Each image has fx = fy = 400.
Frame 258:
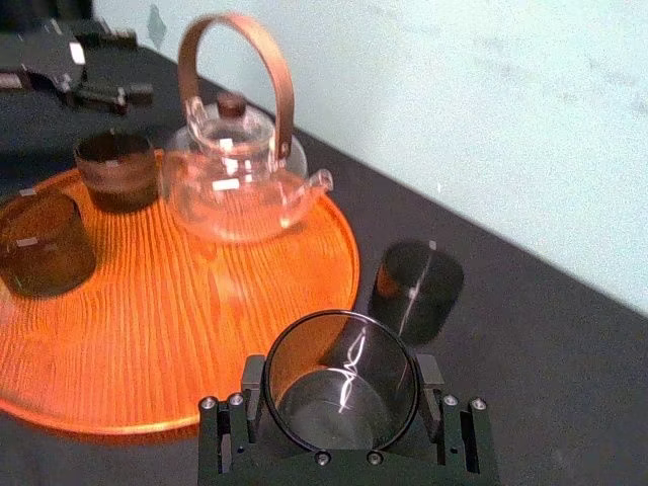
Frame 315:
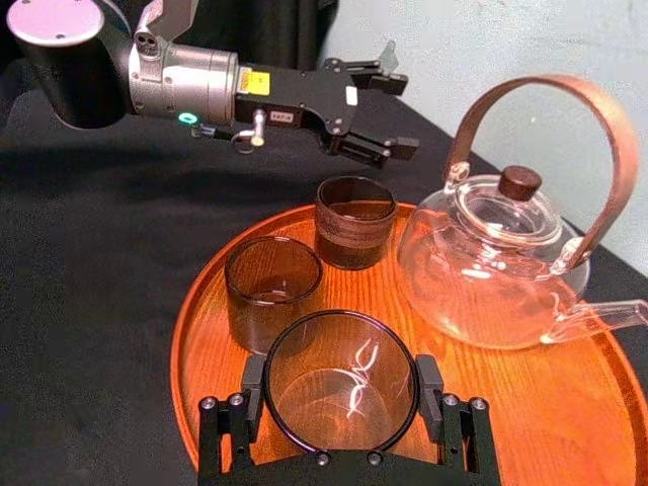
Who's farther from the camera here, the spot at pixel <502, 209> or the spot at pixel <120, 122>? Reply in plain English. The spot at pixel <120, 122> is farther.
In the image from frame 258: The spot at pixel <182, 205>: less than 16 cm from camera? no
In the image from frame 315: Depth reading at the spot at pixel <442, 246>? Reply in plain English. Depth: 29.2 cm.
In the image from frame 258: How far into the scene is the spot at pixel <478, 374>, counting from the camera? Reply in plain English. I'd estimate 31.1 cm.
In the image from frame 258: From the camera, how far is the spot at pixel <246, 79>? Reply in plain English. Somewhere near 66.1 cm.
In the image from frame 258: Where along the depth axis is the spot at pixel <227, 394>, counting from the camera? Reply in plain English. Approximately 27.1 cm.
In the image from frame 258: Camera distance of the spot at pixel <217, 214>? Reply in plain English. The camera is 35.1 cm from the spot at pixel <217, 214>.
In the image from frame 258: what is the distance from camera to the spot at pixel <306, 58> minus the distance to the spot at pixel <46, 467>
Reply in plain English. Around 32.3 cm deeper.
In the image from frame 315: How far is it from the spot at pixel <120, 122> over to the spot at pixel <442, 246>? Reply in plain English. It's about 49.1 cm.
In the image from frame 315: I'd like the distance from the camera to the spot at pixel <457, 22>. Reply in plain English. It's 59.2 cm away.
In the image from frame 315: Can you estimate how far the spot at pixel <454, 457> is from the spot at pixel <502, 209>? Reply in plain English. Just about 19.5 cm.
